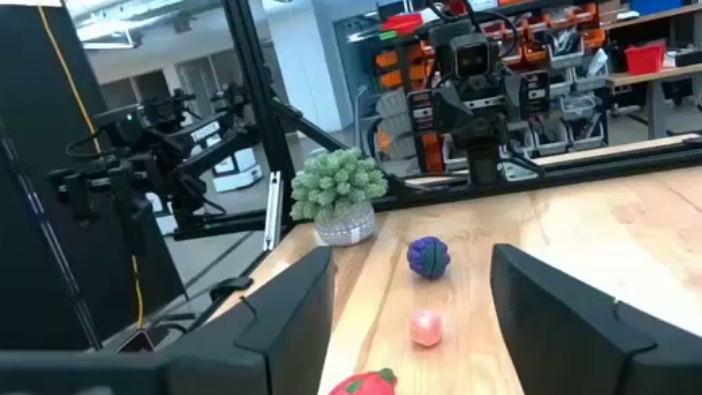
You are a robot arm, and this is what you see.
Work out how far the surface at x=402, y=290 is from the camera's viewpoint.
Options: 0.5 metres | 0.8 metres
0.5 metres
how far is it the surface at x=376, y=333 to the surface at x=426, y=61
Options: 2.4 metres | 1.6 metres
2.4 metres
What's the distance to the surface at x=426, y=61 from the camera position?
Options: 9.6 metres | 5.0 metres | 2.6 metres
2.6 metres
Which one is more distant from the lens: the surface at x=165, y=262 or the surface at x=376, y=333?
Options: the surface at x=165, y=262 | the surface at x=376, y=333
the surface at x=165, y=262
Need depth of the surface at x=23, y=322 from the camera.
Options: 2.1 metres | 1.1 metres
2.1 metres
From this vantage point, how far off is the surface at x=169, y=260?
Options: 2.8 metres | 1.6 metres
2.8 metres
